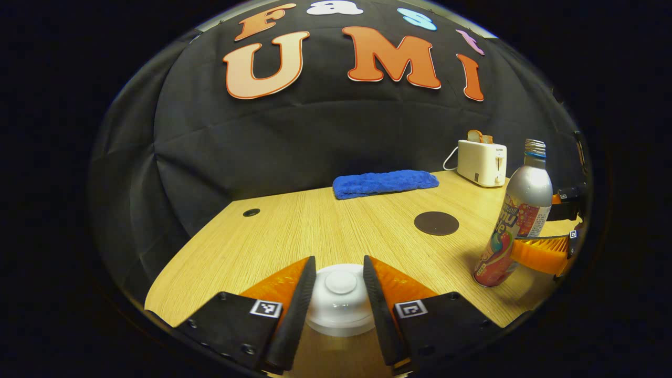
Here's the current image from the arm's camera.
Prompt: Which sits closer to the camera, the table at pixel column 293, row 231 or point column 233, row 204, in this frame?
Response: the table at pixel column 293, row 231

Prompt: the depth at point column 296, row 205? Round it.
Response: around 0.49 meters

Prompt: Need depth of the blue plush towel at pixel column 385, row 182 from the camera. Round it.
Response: around 0.48 meters

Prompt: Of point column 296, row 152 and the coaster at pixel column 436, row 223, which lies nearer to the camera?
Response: the coaster at pixel column 436, row 223

